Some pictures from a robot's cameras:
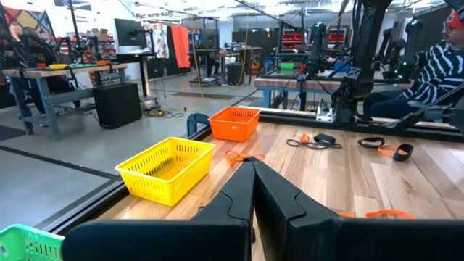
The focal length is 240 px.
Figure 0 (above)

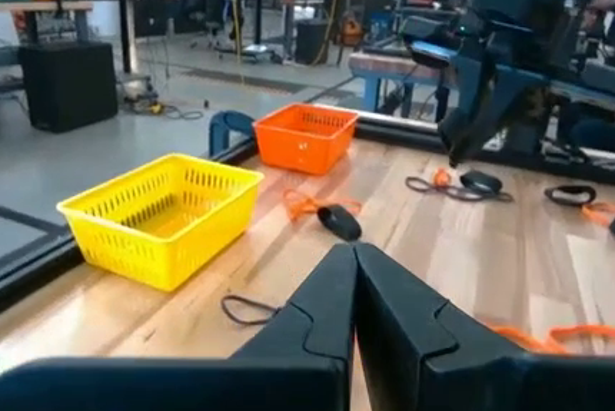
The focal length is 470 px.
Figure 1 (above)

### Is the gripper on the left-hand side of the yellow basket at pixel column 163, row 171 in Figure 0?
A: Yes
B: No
B

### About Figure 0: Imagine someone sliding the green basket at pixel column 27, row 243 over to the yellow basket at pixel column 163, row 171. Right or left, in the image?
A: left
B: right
B

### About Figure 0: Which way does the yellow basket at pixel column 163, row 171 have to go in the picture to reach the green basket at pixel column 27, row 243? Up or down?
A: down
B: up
A

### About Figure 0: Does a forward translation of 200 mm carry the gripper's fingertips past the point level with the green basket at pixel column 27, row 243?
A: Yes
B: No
A

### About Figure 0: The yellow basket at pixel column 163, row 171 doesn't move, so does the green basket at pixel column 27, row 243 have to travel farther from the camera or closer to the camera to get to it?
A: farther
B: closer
A

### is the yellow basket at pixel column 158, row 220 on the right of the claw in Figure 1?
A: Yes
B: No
B

